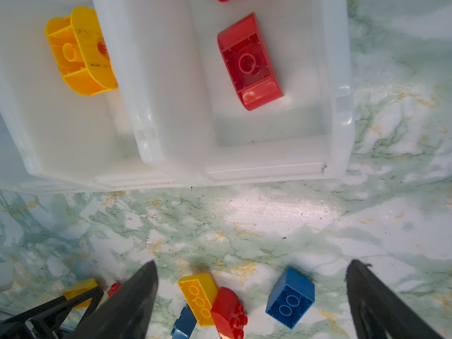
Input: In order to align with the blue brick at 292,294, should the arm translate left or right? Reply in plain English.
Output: Horizontally, the blue brick at 292,294 is offset from the gripper to the right.
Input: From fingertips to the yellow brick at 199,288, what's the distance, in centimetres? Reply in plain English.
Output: From the end effector fingertips to the yellow brick at 199,288 it is 19.2 centimetres.
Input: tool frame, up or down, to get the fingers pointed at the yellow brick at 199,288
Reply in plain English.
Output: To aim directly at the yellow brick at 199,288, the end effector must shift, in its own frame, down.
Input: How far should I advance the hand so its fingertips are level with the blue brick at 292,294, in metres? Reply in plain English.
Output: The forward offset of the blue brick at 292,294 from the gripper's fingertips along the gripper's pointing direction is 0.068 metres.
